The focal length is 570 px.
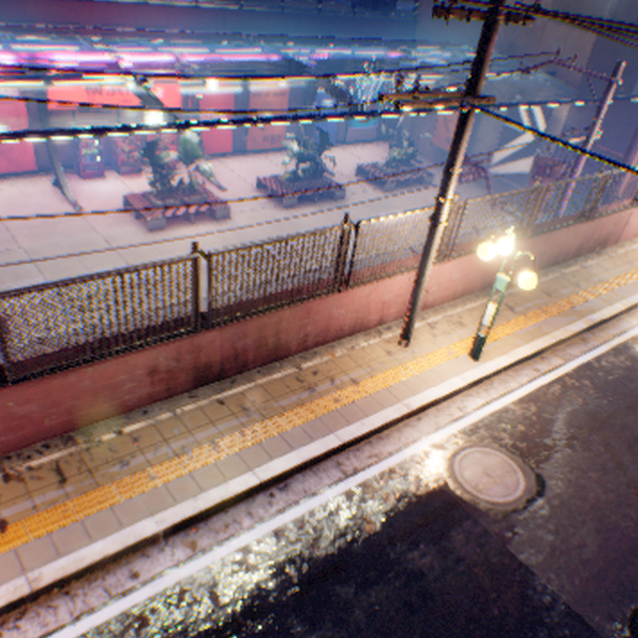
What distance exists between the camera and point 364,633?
5.92 meters

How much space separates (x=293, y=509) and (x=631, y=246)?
1311 centimetres

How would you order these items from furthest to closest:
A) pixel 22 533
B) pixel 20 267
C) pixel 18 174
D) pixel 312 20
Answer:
pixel 312 20, pixel 18 174, pixel 20 267, pixel 22 533

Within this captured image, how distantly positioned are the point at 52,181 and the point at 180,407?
78.4ft

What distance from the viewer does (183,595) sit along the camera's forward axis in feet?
19.9

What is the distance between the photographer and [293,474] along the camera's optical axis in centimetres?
765

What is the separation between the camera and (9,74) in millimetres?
25898

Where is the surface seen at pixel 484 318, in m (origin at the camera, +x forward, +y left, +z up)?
(9.78, -2.86, -0.04)

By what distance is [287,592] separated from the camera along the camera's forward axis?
6.23 metres

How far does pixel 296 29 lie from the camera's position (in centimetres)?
3306

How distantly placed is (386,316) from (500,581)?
5205mm

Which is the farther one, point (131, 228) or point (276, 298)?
point (131, 228)

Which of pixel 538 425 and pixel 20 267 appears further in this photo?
pixel 20 267

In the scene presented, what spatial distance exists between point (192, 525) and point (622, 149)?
39353mm

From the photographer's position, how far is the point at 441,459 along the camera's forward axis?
27.2 feet

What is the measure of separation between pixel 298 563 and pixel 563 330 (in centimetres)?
765

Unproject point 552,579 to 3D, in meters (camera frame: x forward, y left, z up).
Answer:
(6.77, -2.96, -3.30)

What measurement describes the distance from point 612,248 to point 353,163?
23254mm

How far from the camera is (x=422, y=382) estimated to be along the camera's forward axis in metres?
9.45

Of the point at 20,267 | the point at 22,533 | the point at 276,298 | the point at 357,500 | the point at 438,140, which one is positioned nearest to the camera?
the point at 22,533

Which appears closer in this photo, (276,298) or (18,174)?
(276,298)

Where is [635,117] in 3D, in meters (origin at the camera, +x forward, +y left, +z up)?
(36.16, -19.57, 12.15)

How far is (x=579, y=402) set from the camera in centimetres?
990
